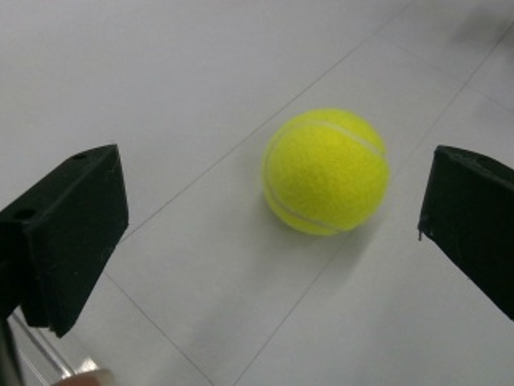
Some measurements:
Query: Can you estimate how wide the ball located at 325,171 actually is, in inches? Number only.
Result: 2.5
